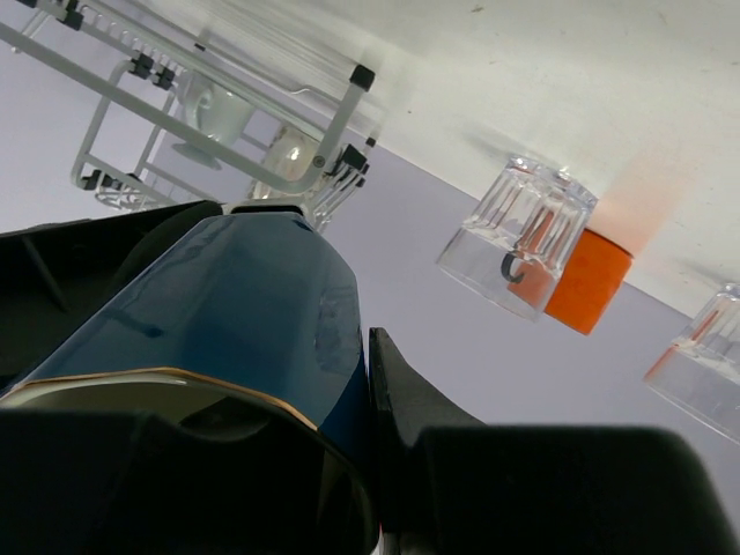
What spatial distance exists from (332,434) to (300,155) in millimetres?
499

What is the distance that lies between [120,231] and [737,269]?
1.092ft

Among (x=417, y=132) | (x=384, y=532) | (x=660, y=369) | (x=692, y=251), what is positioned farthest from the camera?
(x=417, y=132)

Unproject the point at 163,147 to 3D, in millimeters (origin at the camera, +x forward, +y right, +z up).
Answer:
(724, -329, 214)

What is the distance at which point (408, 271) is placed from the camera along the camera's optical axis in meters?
0.743

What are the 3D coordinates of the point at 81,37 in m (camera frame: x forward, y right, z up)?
(0.627, -0.402, 0.340)

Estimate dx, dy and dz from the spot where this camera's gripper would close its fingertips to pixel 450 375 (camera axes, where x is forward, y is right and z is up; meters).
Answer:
(0.585, 0.139, -0.136)

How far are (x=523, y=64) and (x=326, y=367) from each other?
0.440 feet

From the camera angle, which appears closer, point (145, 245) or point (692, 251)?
point (145, 245)

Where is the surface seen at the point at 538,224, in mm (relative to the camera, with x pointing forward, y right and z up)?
(289, 109, 36)

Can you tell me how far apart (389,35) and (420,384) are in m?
0.181

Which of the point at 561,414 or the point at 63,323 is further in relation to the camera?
the point at 561,414

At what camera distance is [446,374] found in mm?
736

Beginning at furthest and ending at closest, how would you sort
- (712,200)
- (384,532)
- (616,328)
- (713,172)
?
(616,328) → (712,200) → (713,172) → (384,532)

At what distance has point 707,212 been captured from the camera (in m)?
0.203

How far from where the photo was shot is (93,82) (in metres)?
0.298

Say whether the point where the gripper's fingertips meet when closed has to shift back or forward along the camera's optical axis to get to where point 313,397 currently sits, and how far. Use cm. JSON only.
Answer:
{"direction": "back", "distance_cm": 5.7}

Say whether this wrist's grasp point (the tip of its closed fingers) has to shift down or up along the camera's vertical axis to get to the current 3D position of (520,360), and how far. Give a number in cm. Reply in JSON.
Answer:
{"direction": "down", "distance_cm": 10.7}

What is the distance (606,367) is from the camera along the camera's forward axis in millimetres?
676

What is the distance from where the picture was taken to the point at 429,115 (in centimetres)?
32.8

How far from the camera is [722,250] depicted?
247 mm

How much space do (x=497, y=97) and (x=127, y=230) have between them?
0.175m

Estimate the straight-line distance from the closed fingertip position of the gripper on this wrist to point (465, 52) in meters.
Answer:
0.123

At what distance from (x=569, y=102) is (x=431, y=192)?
1.838 feet

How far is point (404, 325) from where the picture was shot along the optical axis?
749mm

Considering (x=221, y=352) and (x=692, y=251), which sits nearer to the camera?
(x=221, y=352)

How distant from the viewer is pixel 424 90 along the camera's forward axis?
0.892 feet
